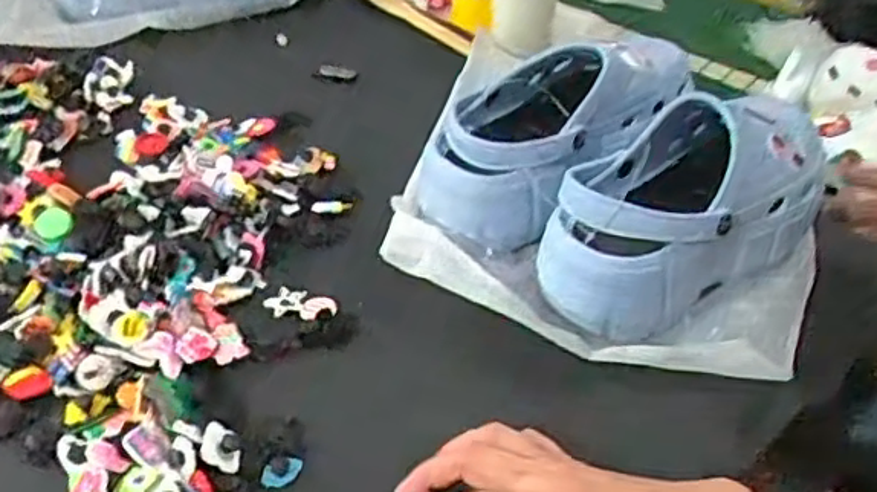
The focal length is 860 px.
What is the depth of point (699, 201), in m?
0.551
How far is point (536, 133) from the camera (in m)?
0.617
